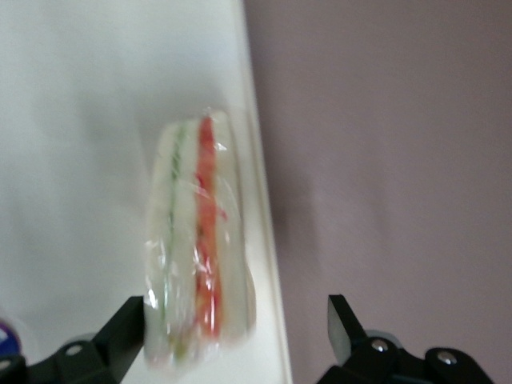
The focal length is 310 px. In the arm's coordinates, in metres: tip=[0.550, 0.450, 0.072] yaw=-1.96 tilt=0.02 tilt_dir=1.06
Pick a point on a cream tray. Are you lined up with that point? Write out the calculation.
Cream tray: at (80, 120)
Spot straight below the gripper: (240, 298)
Gap right in the picture: about -0.120 m
Gap up in the picture: about 0.099 m
Picture right, in the arm's axes = (cos(yaw), sin(yaw)) = (cos(-1.96), sin(-1.96)) = (-0.379, -0.925)
Picture up, in the arm's axes = (-sin(yaw), cos(yaw)) = (0.925, -0.379)
Move = gap right * picture right + gap up * picture up = -0.120 * (-0.379, -0.925) + 0.099 * (0.925, -0.379) = (0.137, 0.073) m
Target = tip + move = (0.550, 0.450) + (0.137, 0.073) = (0.687, 0.523) m
Distance to move = sqrt(0.137^2 + 0.073^2) = 0.155 m
Lined up (within 0.02 m)? 0.155 >= 0.02, so no
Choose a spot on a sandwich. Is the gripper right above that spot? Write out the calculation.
Sandwich: at (196, 248)
Spot straight below the gripper: (240, 298)
Gap right in the picture: about -0.018 m
Gap up in the picture: about 0.030 m
Picture right, in the arm's axes = (cos(yaw), sin(yaw)) = (cos(-1.96), sin(-1.96)) = (-0.379, -0.925)
Picture up, in the arm's axes = (-sin(yaw), cos(yaw)) = (0.925, -0.379)
Move = gap right * picture right + gap up * picture up = -0.018 * (-0.379, -0.925) + 0.030 * (0.925, -0.379) = (0.035, 0.005) m
Target = tip + move = (0.550, 0.450) + (0.035, 0.005) = (0.585, 0.455) m
Distance to move = sqrt(0.035^2 + 0.005^2) = 0.035 m
Lined up (within 0.02 m)? 0.035 >= 0.02, so no
